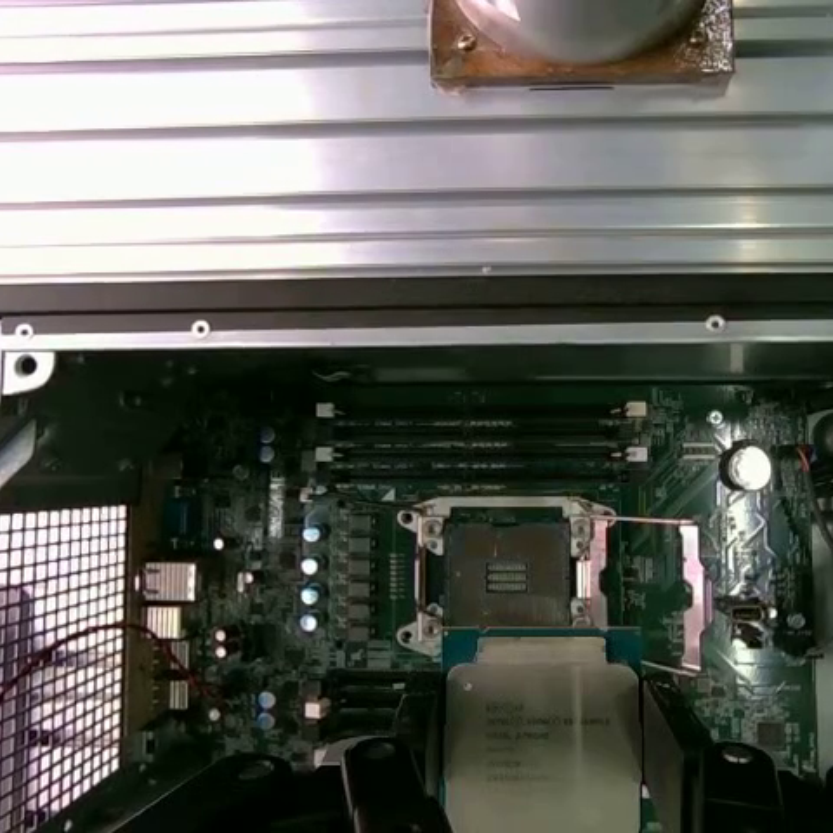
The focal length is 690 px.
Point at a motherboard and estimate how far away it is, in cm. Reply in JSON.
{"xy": [351, 524], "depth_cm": 32.6}
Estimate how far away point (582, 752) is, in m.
0.16
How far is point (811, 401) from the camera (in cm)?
32.7
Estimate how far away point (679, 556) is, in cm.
32.2
